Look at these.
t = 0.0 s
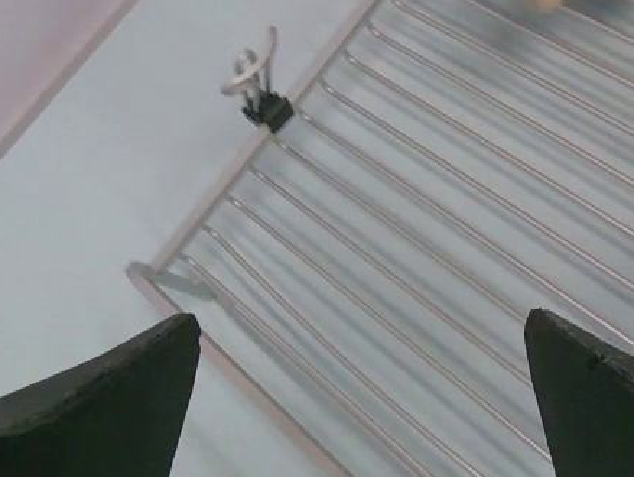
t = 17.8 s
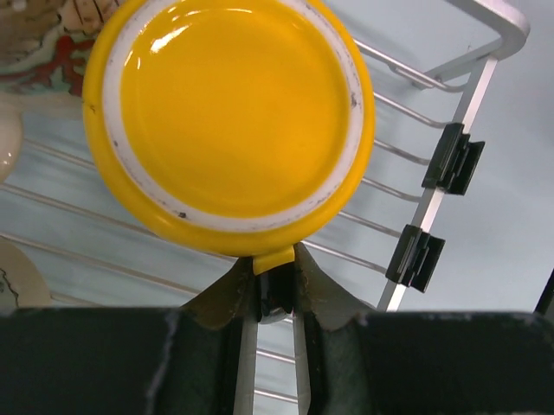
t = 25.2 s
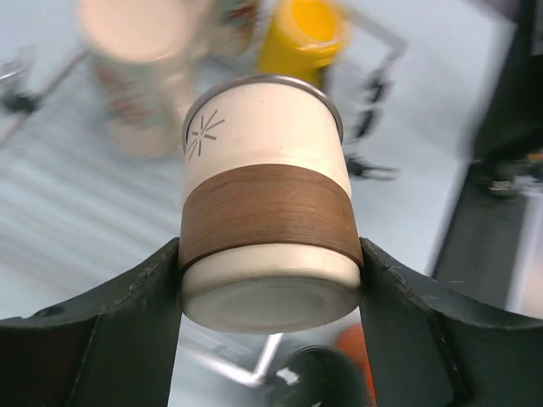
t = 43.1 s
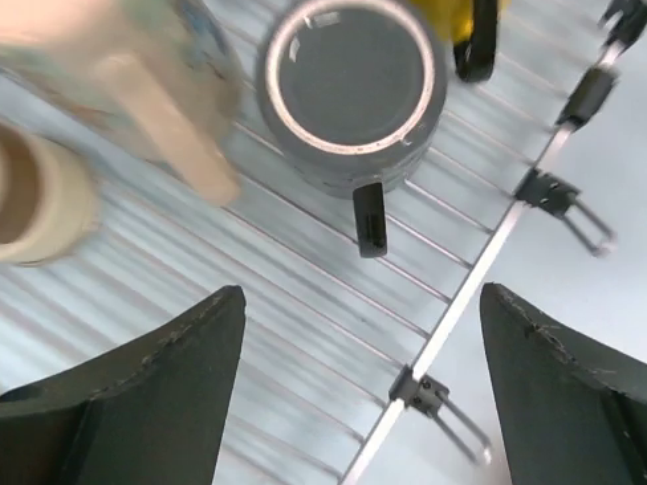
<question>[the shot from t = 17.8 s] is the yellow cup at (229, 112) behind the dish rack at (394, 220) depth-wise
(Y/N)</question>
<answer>N.</answer>
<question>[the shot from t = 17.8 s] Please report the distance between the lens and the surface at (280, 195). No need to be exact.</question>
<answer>The estimated depth of the surface at (280, 195) from the camera is 98 mm.</answer>
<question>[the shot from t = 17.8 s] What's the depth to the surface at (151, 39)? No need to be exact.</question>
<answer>The estimated depth of the surface at (151, 39) from the camera is 92 mm.</answer>
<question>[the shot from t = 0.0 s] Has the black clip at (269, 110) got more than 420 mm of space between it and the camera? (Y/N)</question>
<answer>N.</answer>
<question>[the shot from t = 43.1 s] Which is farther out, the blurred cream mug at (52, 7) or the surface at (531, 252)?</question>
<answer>As for the blurred cream mug at (52, 7) and the surface at (531, 252), the farther away is the surface at (531, 252).</answer>
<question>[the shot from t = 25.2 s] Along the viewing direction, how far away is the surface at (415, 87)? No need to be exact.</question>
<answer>The estimated depth of the surface at (415, 87) from the camera is 531 mm.</answer>
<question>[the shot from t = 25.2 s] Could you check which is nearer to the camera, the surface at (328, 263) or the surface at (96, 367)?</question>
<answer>When the surface at (328, 263) and the surface at (96, 367) are compared by distance to the camera, the closer is the surface at (96, 367).</answer>
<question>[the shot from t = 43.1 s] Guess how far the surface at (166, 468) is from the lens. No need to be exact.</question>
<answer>The estimated depth of the surface at (166, 468) from the camera is 95 mm.</answer>
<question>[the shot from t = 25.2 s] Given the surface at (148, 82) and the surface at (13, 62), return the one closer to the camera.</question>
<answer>Comparing how far the surface at (148, 82) and the surface at (13, 62) are from the camera, the nearer is the surface at (148, 82).</answer>
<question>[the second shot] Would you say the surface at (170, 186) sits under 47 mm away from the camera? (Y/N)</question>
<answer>N.</answer>
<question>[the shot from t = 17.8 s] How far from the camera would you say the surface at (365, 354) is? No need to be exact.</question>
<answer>The scene depth at the surface at (365, 354) is 41 mm.</answer>
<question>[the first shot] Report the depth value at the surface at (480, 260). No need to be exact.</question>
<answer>The estimated depth of the surface at (480, 260) from the camera is 344 mm.</answer>
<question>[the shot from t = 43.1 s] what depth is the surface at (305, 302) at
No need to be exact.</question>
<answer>The surface at (305, 302) has a depth from the camera of 343 mm.</answer>
